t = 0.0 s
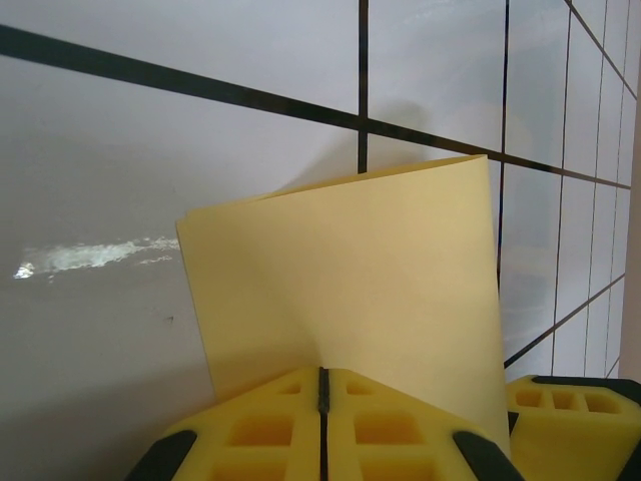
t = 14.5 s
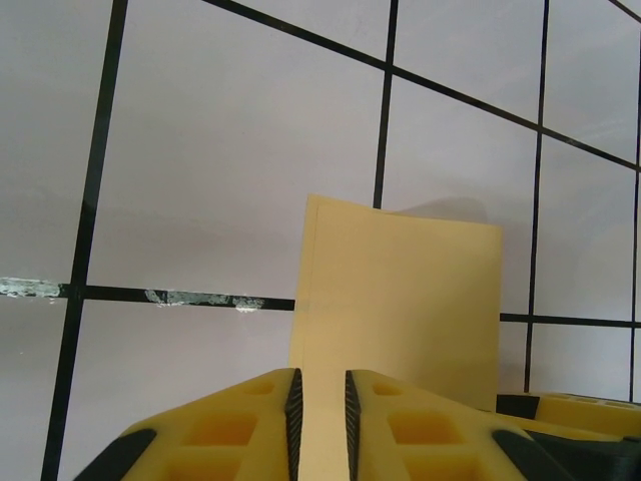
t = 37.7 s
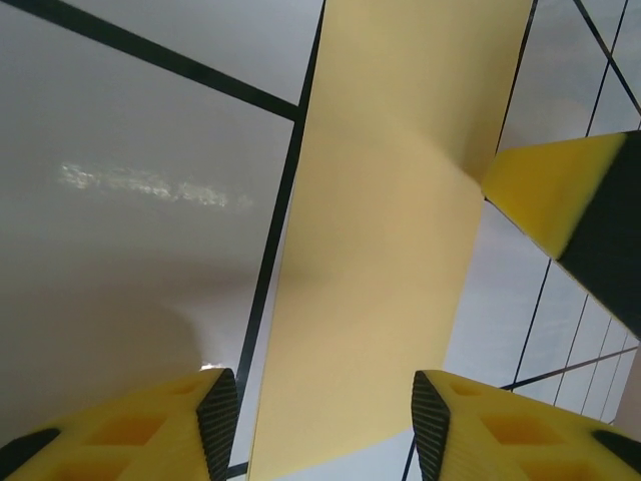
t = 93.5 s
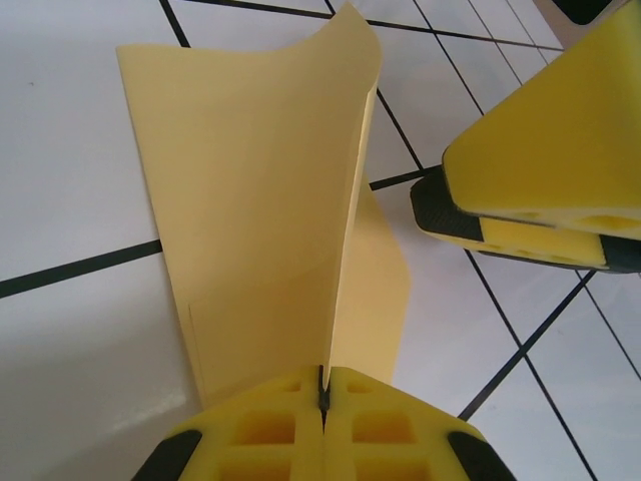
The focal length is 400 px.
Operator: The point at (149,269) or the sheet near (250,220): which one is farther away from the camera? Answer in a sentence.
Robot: The farther one is the sheet near (250,220).
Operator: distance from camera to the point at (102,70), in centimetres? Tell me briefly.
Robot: Around 12.8 cm.
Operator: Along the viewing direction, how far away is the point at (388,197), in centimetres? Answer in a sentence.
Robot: It's about 18.1 cm away.
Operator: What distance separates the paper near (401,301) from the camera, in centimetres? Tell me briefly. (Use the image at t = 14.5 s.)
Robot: Estimated at 16.3 cm.
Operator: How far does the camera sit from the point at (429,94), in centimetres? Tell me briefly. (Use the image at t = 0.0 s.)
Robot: Approximately 12.9 cm.
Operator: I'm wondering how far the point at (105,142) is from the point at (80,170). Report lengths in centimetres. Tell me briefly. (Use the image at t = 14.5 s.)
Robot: Looks like 1.1 cm.
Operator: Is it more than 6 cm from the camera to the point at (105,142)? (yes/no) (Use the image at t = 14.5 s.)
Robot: yes
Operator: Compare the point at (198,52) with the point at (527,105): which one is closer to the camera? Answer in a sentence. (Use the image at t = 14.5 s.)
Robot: The point at (198,52) is nearer the lens.
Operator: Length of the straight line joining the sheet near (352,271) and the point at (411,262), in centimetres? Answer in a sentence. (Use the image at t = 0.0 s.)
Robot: They're about 1.8 cm apart.
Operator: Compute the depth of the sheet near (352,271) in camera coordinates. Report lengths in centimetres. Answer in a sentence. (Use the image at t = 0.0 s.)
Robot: The sheet near (352,271) sits about 9.7 cm away.
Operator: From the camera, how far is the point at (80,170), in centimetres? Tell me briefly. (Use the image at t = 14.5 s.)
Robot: Depth: 11.3 cm.
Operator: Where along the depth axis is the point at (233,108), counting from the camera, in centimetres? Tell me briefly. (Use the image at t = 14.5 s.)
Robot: Maybe 13.4 cm.
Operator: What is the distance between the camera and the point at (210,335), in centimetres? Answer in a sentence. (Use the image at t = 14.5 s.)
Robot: The depth is 12.8 cm.
